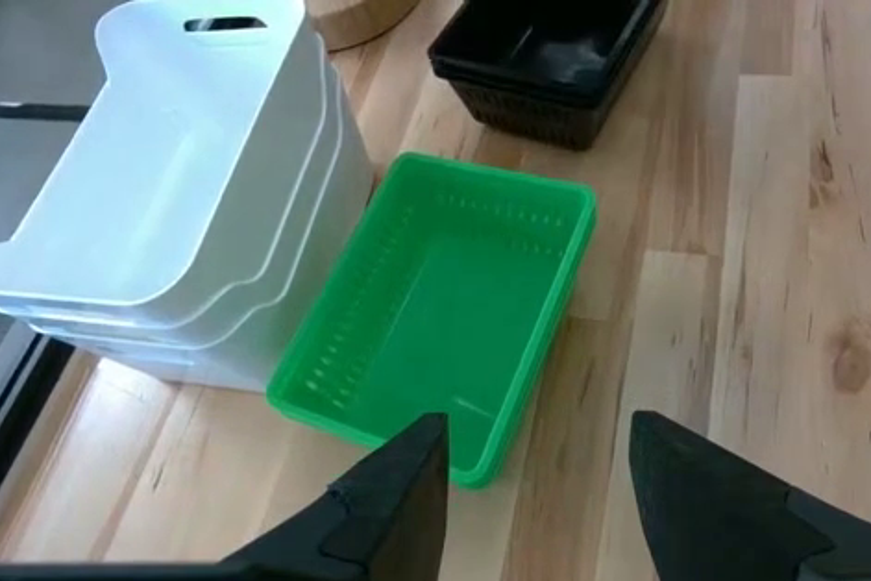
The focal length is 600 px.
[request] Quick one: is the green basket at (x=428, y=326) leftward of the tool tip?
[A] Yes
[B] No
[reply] A
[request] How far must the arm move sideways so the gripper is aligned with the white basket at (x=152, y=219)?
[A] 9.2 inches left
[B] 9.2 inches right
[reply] A
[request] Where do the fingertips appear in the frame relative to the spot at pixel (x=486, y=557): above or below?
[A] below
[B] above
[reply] B
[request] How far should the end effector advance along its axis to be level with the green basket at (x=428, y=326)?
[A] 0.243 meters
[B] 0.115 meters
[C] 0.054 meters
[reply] A
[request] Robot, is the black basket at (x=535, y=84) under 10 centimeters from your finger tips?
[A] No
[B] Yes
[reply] A
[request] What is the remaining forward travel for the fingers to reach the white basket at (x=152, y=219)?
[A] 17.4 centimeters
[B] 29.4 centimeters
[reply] B
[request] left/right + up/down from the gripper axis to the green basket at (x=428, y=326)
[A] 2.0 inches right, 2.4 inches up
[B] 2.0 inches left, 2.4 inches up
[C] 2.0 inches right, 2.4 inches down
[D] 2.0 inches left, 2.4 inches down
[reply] D
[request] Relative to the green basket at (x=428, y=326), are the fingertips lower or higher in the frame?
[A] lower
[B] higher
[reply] A
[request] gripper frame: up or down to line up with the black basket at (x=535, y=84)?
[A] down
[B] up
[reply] B
